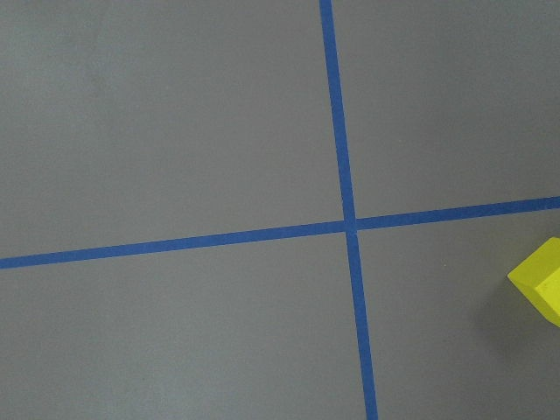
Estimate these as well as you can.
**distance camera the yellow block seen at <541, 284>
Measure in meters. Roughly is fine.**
0.29 meters

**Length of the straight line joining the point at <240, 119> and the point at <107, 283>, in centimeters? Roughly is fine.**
20 centimeters

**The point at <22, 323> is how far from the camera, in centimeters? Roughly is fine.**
39 centimeters

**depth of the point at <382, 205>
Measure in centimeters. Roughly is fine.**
35 centimeters

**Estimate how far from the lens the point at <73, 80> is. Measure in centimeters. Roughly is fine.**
37 centimeters

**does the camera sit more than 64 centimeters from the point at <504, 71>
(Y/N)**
N

